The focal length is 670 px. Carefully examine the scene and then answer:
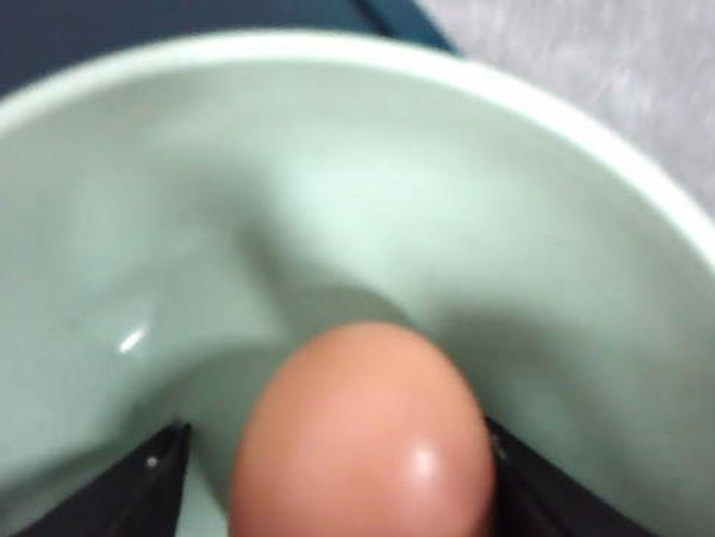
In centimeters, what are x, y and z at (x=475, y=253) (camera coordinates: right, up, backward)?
(2.2, 0.3, -12.3)

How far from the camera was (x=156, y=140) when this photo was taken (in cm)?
10.5

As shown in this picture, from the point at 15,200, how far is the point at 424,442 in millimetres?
69

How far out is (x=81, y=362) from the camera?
0.394 feet

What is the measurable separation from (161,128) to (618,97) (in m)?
0.12

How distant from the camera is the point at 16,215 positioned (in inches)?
3.89

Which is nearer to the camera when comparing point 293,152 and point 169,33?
point 293,152

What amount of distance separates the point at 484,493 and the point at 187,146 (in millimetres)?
72

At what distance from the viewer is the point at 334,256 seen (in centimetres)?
13.4

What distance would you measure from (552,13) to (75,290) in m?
0.13

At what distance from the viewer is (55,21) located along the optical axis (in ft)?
0.48

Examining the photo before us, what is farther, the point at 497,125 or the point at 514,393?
the point at 514,393

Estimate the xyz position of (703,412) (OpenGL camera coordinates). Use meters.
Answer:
(0.052, -0.022, -0.103)

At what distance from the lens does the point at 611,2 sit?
0.17m

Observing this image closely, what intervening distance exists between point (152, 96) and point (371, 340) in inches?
1.98

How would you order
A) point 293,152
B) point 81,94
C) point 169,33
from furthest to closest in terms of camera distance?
1. point 169,33
2. point 293,152
3. point 81,94

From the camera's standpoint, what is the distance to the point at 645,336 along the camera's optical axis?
108 millimetres

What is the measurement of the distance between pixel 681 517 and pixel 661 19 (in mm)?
126

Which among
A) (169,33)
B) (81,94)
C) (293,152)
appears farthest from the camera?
(169,33)

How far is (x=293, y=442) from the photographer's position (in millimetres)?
96

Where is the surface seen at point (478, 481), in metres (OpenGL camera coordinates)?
(0.018, -0.032, -0.101)

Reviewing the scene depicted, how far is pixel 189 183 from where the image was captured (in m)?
0.12

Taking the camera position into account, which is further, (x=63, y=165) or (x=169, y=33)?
(x=169, y=33)
